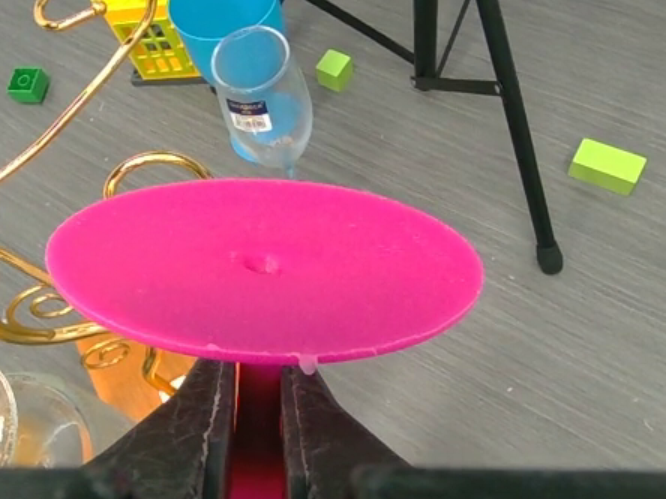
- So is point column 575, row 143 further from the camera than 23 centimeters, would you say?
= yes
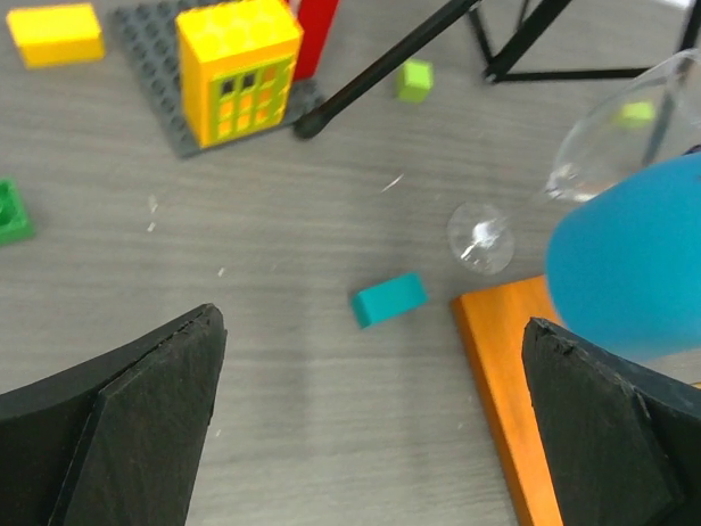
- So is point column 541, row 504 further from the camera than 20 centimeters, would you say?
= yes
